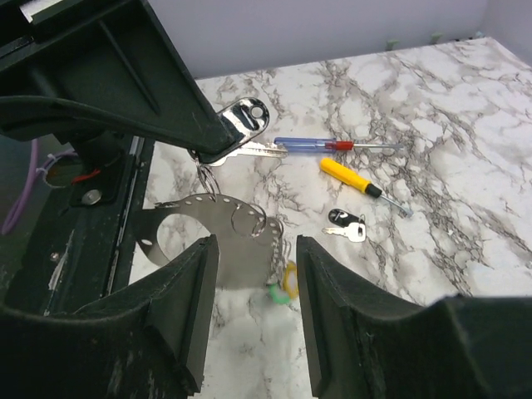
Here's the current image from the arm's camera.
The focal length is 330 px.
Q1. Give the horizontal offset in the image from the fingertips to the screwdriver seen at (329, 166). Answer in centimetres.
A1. Right: 9.5 centimetres.

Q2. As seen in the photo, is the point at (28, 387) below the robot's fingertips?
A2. Yes.

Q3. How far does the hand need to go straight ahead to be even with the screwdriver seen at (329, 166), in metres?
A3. 0.260 metres.

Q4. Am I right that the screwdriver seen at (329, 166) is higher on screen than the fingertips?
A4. Yes.

